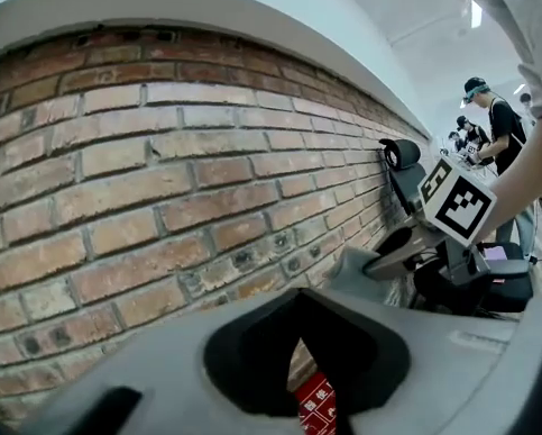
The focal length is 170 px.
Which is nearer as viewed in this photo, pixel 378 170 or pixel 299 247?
pixel 299 247

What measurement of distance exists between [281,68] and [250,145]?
0.313m

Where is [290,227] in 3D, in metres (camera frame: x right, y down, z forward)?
(0.044, 0.024, 0.391)

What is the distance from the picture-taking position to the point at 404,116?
1.042 metres

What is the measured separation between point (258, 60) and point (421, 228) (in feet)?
1.812

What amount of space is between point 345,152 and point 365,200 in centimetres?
20.3

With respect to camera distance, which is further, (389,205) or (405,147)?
(389,205)

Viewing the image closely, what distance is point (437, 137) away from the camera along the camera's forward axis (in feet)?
7.343

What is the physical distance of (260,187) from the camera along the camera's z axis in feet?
1.169

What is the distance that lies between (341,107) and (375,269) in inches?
25.51

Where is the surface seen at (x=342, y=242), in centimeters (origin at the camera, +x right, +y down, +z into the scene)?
(22.0, 7.8, 49.0)

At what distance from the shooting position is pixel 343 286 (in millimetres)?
227

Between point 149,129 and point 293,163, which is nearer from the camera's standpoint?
point 149,129

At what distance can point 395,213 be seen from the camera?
760 mm

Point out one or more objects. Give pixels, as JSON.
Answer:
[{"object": "box", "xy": [317, 417]}]

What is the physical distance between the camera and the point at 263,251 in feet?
1.145

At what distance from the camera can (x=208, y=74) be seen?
11.79 inches

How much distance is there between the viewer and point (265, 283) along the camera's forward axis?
0.344m
